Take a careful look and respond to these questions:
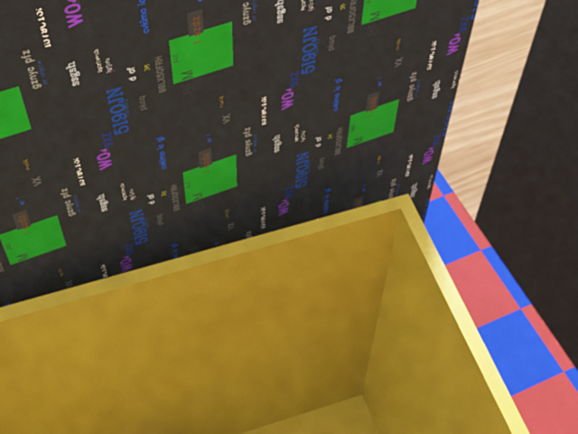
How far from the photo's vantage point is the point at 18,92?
0.281 meters

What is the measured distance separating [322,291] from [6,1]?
7.46 inches

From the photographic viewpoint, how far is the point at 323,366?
46.2 cm

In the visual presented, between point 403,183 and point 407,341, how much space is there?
6.5 centimetres

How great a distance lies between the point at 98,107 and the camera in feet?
0.985

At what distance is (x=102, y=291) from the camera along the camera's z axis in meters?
0.346

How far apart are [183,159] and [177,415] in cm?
15.7

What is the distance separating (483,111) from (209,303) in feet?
4.620

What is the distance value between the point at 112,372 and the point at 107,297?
5.7cm

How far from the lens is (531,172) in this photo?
1000mm

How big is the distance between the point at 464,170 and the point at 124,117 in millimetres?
1384

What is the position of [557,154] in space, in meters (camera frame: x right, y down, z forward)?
(0.253, -0.059, 0.943)

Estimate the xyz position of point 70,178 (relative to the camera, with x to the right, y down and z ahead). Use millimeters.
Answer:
(-70, -12, 321)

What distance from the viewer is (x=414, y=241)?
363 mm

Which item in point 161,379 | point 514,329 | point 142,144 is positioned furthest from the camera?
point 514,329

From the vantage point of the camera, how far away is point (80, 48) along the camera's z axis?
10.96 inches

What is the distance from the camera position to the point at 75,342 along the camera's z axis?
0.367 m

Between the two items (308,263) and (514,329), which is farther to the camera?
(514,329)

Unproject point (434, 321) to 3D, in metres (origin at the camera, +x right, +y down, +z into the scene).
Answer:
(0.053, 0.038, 0.366)

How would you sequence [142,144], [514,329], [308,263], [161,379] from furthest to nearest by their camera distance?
[514,329] > [161,379] > [308,263] > [142,144]

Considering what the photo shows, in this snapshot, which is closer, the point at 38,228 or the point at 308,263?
the point at 38,228

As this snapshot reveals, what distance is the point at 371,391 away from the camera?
0.486 metres

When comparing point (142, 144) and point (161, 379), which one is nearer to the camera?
point (142, 144)
